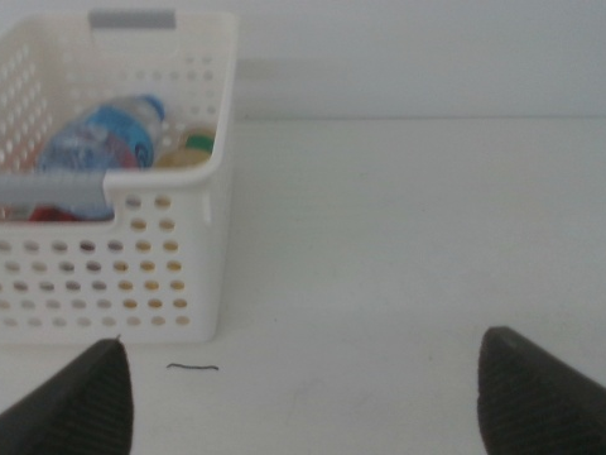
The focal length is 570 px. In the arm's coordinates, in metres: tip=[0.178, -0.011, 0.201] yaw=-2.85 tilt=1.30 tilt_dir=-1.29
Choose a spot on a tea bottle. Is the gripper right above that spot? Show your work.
Tea bottle: at (186, 149)
Spot straight below the gripper: below the image
Error right in the image ≈ -0.080 m
Error up in the image ≈ 0.335 m
Image right, in the arm's axes = (cos(yaw), sin(yaw)) = (cos(-2.85), sin(-2.85)) = (-0.958, -0.287)
Image up, in the arm's axes = (-sin(yaw), cos(yaw)) = (0.287, -0.958)
Move = error right · image right + error up · image up = -0.080 · (-0.958, -0.287) + 0.335 · (0.287, -0.958) = (0.173, -0.298) m
Goal = tip + move = (0.178, -0.011) + (0.173, -0.298) = (0.351, -0.309) m
Length of the move = √(0.173² + (-0.298)²) = 0.345 m
Lined up (within 0.02 m)? 0.345 ≥ 0.02, so no
